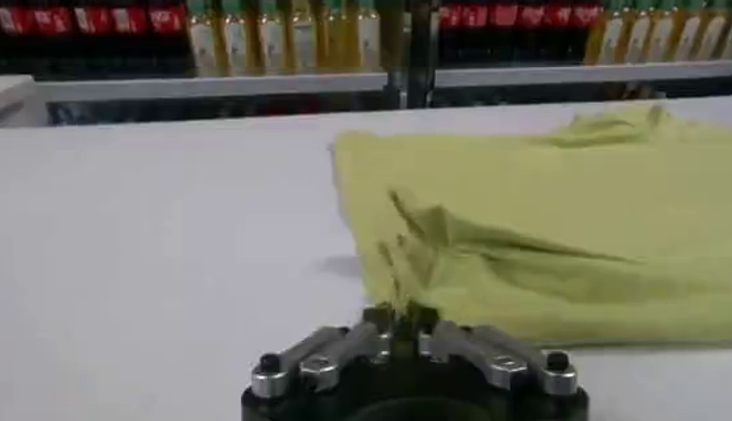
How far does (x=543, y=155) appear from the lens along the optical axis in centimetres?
43.4

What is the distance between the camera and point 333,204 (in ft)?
1.113

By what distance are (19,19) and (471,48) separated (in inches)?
38.13

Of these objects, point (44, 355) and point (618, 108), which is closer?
point (44, 355)

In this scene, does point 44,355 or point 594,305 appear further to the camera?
point 594,305

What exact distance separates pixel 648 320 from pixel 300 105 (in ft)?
3.483

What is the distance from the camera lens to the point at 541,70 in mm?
1078

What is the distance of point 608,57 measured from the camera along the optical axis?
3.659ft

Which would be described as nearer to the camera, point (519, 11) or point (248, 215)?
point (248, 215)

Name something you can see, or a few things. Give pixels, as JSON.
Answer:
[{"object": "green hem", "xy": [406, 307]}]

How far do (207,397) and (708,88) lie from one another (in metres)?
1.617

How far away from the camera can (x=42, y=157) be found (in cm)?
41.0

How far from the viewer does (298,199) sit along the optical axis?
0.345 meters

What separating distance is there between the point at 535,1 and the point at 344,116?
765mm

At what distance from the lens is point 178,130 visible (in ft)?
1.573

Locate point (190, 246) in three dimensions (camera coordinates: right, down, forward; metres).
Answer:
(-0.115, 0.024, 0.287)

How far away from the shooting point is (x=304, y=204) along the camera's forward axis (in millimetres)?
339

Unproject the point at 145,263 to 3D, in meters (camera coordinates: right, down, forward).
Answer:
(-0.137, 0.033, 0.271)
